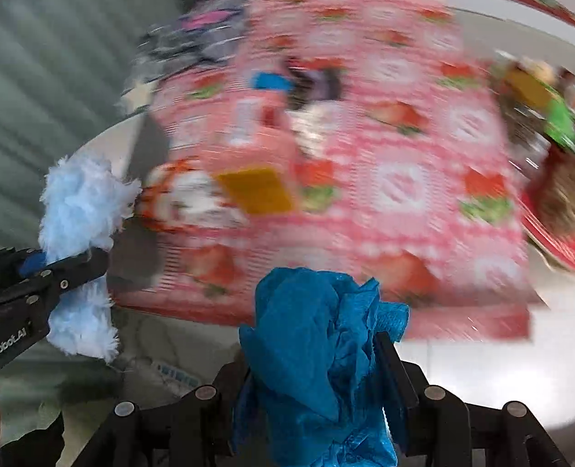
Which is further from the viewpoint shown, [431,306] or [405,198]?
[405,198]

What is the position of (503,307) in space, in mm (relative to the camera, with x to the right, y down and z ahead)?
(256, 81, 254)

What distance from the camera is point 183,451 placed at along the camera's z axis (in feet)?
0.17

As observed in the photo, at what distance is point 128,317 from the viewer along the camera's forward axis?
105.0 cm

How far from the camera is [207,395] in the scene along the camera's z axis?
0.07 meters

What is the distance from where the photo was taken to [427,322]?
270mm

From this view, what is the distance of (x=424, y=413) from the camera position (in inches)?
2.35

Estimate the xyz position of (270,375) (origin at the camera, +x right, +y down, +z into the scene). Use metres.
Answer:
(-0.006, 0.044, 0.080)

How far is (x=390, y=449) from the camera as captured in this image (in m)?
0.08

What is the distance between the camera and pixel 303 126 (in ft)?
1.13

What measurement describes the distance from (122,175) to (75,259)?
0.26m

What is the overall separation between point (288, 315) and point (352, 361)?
0.091 ft

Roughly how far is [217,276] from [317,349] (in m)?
0.31

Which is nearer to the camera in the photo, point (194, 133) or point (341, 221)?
point (341, 221)

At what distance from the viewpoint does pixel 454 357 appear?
0.70 metres

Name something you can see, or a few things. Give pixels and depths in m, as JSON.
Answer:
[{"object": "crumpled blue cloth", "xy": [322, 366], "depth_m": 0.081}, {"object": "glossy white floor", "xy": [523, 366], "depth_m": 0.610}]

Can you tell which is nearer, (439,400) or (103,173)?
(439,400)

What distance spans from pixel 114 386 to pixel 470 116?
1457 millimetres
